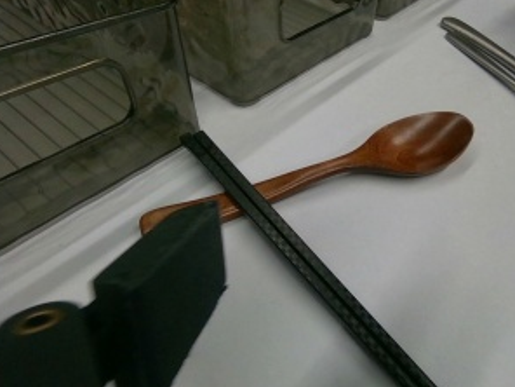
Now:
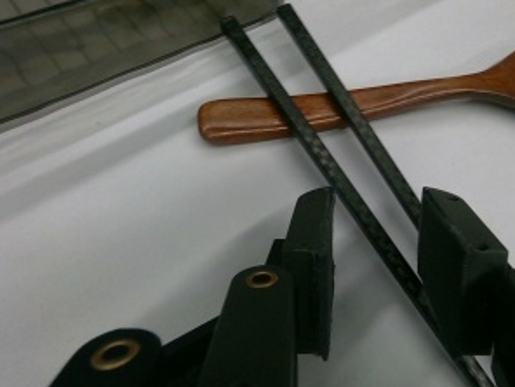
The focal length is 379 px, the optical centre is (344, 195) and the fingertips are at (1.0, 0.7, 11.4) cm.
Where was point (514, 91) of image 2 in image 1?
[378, 161]
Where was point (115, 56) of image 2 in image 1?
[70, 192]
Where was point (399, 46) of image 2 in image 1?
[291, 143]
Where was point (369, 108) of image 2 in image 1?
[270, 194]
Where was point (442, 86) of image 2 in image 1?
[323, 168]
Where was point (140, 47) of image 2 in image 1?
[89, 182]
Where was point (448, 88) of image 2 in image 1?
[327, 168]
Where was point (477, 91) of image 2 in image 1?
[350, 166]
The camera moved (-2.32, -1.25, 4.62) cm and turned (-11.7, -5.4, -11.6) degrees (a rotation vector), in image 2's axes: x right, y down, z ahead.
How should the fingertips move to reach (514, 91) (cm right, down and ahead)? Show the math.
Match in image 1: (378, 161)
Lens distortion: small
With the camera's turn undone = (378, 161) rotated by (11.7, 5.4, 11.6) degrees = (431, 92)
Shift in x = 431 - 514 = -83 px
Pixels from centre = 431 - 344 = 87 px
Depth = (focal length × move right - pixels from centre × move ahead) / shift = (379 × (-2.32) - 87 × 4.62) / (-83) = (-879.28 - 401.94) / (-83) = -1281.22 / (-83) = 15.4 cm
Right of the camera = (x - centre x) × depth / focal length = (514 - 344) × 15.4 / 379 = 6.9 cm
Down from the camera = (y - centre y) × depth / focal length = (91 - 195) × 15.4 / 379 = -4.2 cm
Offset = (right, down, depth) - fingertips = (6.9, -4.2, 15.4) - (1.0, 0.7, 11.4) = (5.9, -4.9, 4.0) cm
Between the fingers? no
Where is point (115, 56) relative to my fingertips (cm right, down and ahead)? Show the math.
Match in image 1: (70, 192)
Lens distortion: small, but the parallax is too slight for a reliable depth
Depth by eye ≈ 13.0 cm
Right of the camera = (x - centre x) × depth / focal length = (115 - 344) × 13.0 / 379 = -7.9 cm
Down from the camera = (y - centre y) × depth / focal length = (56 - 195) × 13.0 / 379 = -4.8 cm
Offset = (right, down, depth) - fingertips = (-7.9, -4.8, 13.0) - (1.0, 0.7, 11.4) = (-8.9, -5.5, 1.6) cm
Between the fingers? no
